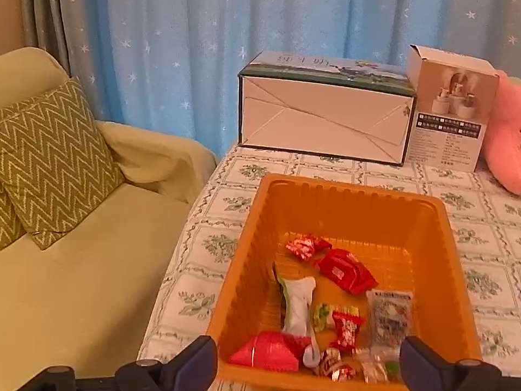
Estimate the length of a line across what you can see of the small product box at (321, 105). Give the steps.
Real size ≈ 27.0 cm
Opposite edges: (239, 95), (412, 116)
Size in pixels = √((412 − 239)² + (116 − 95)²) = 174 px
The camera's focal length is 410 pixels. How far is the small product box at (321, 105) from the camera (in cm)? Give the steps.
Distance from the camera = focal length × real size / size in pixels = 410 × 27.0 / 174 = 63.6 cm
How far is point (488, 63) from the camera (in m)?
0.59
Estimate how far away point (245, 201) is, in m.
0.53
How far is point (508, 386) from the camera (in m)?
0.09
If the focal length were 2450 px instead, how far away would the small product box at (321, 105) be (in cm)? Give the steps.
Distance from the camera = focal length × real size / size in pixels = 2450 × 27.0 / 174 = 380.2 cm
